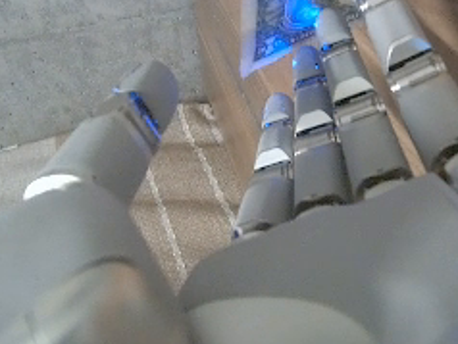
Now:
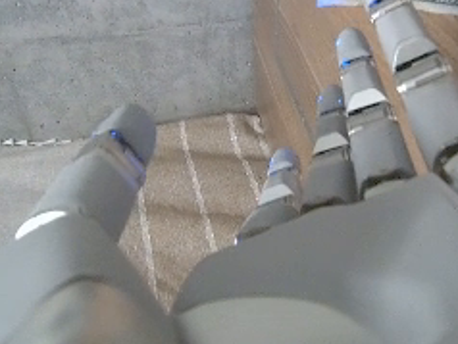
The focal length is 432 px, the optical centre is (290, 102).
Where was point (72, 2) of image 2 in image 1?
[4, 3]
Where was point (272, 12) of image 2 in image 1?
out of view
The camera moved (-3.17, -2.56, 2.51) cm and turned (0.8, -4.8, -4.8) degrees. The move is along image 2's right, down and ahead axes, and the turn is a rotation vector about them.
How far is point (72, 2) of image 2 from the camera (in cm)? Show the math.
Same point in image 1: (4, 3)
Lens distortion: small, but non-square pixels can throw off triangulation
Estimated depth ≈ 81.7 cm
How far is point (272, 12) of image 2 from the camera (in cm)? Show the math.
Same point in image 1: out of view, so can't triangulate
Estimated depth ≈ 73.8 cm
